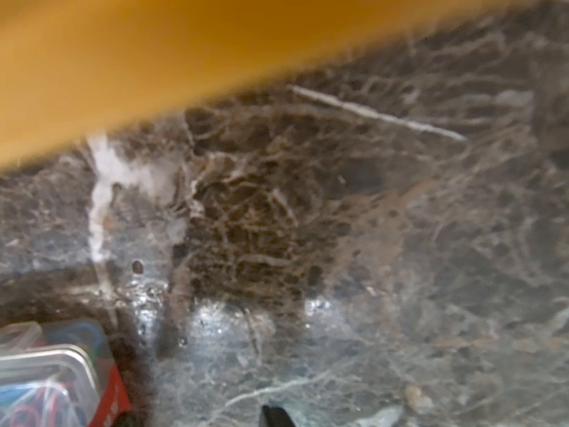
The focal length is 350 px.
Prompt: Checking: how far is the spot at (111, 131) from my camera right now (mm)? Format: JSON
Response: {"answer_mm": 78}

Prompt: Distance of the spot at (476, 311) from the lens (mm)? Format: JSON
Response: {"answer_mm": 107}

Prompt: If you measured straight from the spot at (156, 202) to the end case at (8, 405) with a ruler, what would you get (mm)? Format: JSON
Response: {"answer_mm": 64}

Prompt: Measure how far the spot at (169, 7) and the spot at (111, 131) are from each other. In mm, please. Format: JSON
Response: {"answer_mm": 29}

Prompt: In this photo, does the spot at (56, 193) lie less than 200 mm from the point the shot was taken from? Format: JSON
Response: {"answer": true}

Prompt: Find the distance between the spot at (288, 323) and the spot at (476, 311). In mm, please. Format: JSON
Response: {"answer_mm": 50}

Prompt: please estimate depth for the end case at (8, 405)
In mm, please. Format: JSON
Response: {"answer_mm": 75}

